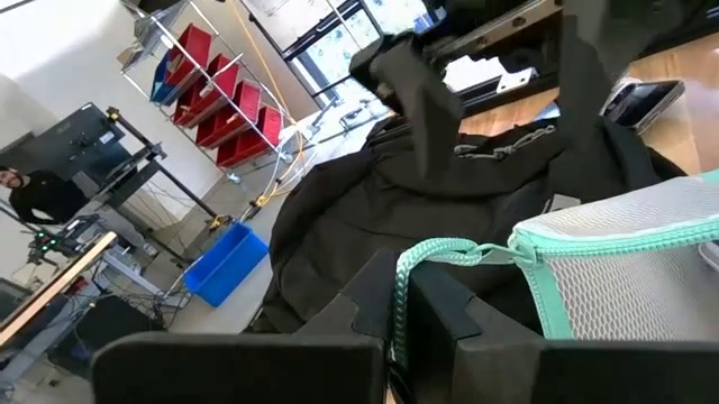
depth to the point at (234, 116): 358 centimetres
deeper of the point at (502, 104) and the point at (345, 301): The point at (502, 104)
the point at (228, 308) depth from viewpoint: 245 centimetres
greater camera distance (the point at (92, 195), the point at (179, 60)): The point at (179, 60)
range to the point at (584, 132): 15 centimetres
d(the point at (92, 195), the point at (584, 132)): 368 centimetres
